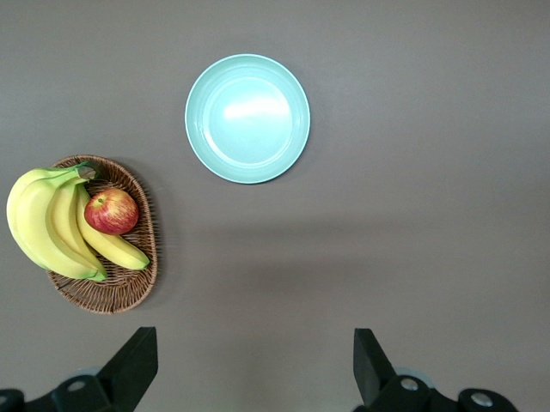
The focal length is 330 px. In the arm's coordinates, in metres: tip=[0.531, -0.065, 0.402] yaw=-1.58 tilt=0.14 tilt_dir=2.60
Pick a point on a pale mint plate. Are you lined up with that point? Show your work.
Pale mint plate: pixel (247, 107)
Where the gripper would land: (288, 197)
Gap right in the image: about -0.063 m
Gap up in the image: about 0.147 m
Image right, in the arm's axes = (cos(yaw), sin(yaw)) = (cos(-1.58), sin(-1.58)) = (-0.009, -1.000)
Image up, in the arm's axes = (-sin(yaw), cos(yaw)) = (1.000, -0.009)
Move = gap right * image right + gap up * image up = -0.063 * (-0.009, -1.000) + 0.147 * (1.000, -0.009) = (0.148, 0.062) m
New position = tip + move = (0.531, -0.065) + (0.148, 0.062) = (0.679, -0.003) m
Distance to move = sqrt(0.148^2 + 0.062^2) = 0.160 m
Lined up (within 0.02 m)? 0.160 >= 0.02, so no
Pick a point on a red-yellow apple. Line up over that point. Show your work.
Red-yellow apple: pixel (112, 212)
Where the gripper would land: (288, 197)
Gap right in the image: about -0.272 m
Gap up in the image: about -0.010 m
Image right, in the arm's axes = (cos(yaw), sin(yaw)) = (cos(-1.58), sin(-1.58)) = (-0.009, -1.000)
Image up, in the arm's axes = (-sin(yaw), cos(yaw)) = (1.000, -0.009)
Move = gap right * image right + gap up * image up = -0.272 * (-0.009, -1.000) + (-0.010) * (1.000, -0.009) = (-0.008, 0.272) m
New position = tip + move = (0.531, -0.065) + (-0.008, 0.272) = (0.523, 0.207) m
Distance to move = sqrt((-0.008)^2 + 0.272^2) = 0.272 m
Lined up before the move (within 0.02 m)? 0.272 >= 0.02, so no
